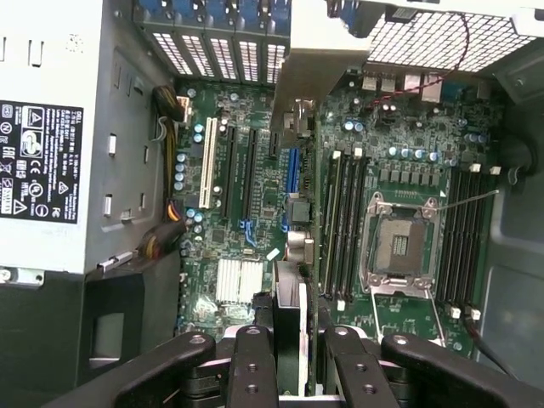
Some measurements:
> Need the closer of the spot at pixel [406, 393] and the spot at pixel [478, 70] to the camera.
the spot at pixel [406, 393]
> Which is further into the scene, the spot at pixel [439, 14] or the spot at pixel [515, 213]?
The spot at pixel [515, 213] sits farther back.
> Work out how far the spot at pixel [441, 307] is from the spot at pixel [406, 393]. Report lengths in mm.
That's roughly 270 millimeters.
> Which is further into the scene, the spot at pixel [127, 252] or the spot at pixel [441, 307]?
That's the spot at pixel [441, 307].
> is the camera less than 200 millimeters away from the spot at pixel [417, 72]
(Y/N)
N
